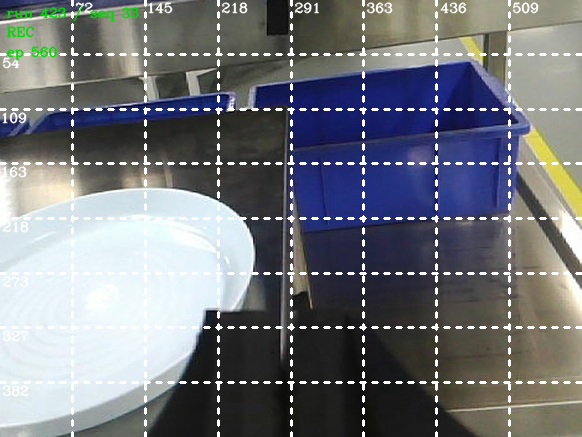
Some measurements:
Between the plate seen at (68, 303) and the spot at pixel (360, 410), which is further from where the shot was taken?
plate seen at (68, 303)
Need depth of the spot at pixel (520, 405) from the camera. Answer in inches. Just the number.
29.3
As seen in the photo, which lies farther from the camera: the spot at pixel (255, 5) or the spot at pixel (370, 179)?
spot at pixel (370, 179)
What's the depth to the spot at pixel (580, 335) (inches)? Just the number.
33.4
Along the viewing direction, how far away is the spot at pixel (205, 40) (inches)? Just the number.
20.0
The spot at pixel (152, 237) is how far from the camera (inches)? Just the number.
15.4
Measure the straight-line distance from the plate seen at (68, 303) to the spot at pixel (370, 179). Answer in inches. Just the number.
31.0
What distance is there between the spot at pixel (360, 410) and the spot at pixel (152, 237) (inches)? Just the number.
12.5
